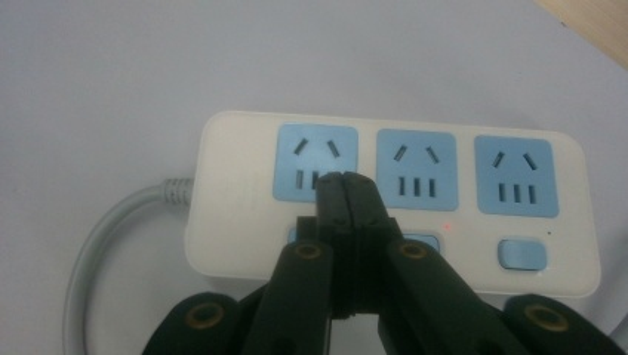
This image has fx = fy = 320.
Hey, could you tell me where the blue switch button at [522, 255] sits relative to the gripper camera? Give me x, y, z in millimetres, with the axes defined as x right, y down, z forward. 83, 31, 127
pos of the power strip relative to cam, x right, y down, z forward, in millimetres 71, 4, 134
